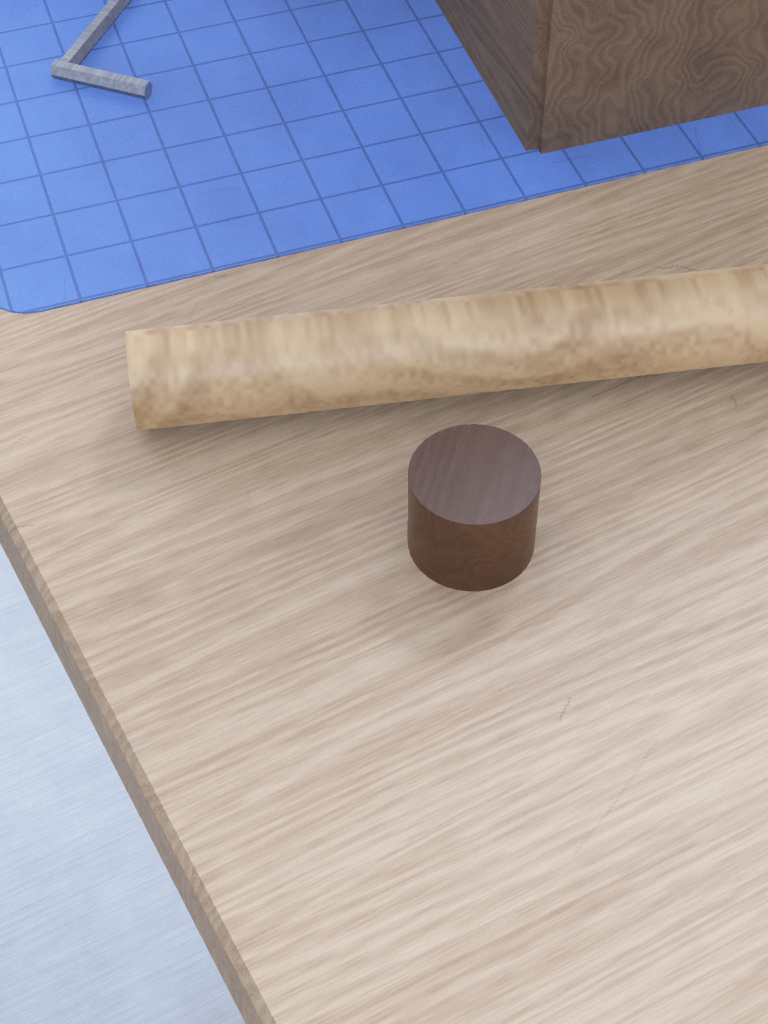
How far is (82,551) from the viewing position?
0.397 meters

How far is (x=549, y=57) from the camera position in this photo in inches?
18.26

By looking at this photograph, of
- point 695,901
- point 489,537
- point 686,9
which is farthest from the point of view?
point 686,9

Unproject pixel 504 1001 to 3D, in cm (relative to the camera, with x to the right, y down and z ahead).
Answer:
(2.3, 9.5, 32.5)

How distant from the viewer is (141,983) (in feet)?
4.194

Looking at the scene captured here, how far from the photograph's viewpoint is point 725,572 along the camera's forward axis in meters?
0.391

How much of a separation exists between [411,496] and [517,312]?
6.2cm

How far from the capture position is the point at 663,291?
41.6cm

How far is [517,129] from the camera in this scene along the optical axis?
493 mm

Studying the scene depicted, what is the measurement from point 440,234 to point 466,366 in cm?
7.2

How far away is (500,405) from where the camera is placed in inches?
16.77

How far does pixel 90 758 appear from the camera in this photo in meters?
1.406

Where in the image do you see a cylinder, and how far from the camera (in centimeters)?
(473, 506), 37.3 centimeters

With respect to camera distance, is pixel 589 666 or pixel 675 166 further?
pixel 675 166

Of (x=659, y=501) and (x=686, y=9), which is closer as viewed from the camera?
(x=659, y=501)

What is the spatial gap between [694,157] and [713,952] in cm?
24.8

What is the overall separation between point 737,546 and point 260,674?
0.117 metres

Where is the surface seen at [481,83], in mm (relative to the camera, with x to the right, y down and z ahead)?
(30, -131, 511)
